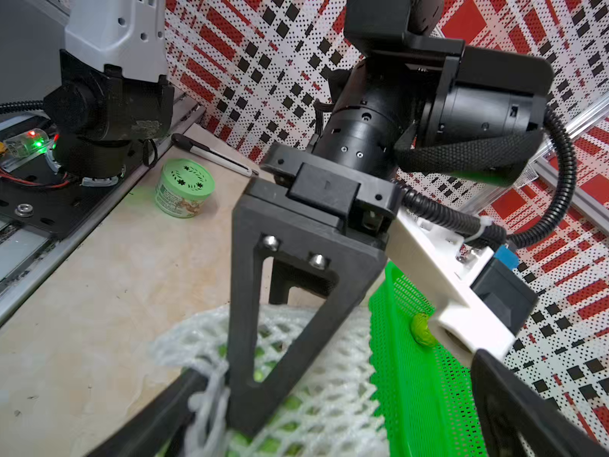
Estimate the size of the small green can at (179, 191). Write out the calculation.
Physical span ≈ 8.3 cm
Edge pixels: (166, 213), (197, 163)
Span in the image = √((197 − 166)² + (213 − 163)²) = 59 px
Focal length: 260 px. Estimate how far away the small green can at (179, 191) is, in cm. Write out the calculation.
Distance from the camera = focal length × physical span / span in the image = 260 × 8.3 / 59 = 36.6 cm
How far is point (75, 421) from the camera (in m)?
0.208
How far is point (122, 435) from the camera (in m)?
0.062
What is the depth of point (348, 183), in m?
0.110
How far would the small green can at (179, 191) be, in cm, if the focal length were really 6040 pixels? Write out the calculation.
Distance from the camera = focal length × physical span / span in the image = 6040 × 8.3 / 59 = 849.7 cm
